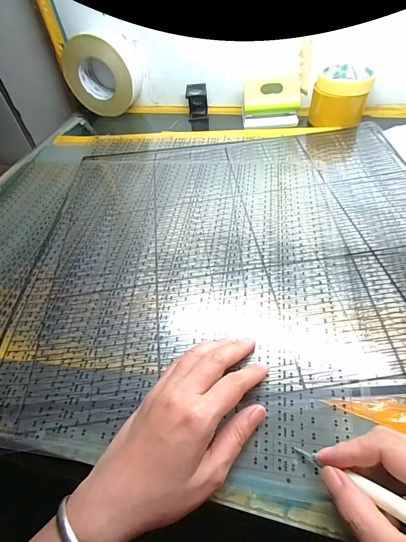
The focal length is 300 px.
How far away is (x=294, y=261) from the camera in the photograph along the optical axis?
1.103 feet

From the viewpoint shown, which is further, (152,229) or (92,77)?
(92,77)

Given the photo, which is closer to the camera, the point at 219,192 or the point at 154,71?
the point at 219,192

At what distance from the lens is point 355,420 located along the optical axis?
0.230 m

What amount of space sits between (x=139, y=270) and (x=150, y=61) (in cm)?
49.7

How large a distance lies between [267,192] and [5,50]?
30.33 inches

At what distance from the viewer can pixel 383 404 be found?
236 millimetres

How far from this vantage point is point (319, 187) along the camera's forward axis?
0.421 m

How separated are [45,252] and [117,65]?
412mm

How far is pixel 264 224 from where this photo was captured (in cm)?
38.2

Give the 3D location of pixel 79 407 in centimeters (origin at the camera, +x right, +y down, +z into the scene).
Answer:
(-10.7, 11.8, 25.8)

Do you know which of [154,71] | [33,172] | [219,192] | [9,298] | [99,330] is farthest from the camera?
[154,71]

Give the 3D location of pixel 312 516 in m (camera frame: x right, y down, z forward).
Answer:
(0.074, 0.167, 0.203)

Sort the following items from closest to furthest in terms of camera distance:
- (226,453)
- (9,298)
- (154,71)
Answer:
(226,453), (9,298), (154,71)

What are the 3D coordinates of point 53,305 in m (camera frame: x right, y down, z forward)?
(-0.165, 0.037, 0.328)

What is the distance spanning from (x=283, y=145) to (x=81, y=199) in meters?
0.341

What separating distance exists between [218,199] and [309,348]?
0.242 m

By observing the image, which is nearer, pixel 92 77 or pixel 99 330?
pixel 99 330

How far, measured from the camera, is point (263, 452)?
0.735 feet

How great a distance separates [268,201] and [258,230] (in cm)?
6.2

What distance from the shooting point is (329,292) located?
1.003 ft

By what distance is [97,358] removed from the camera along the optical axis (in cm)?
28.4

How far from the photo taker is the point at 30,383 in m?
0.275
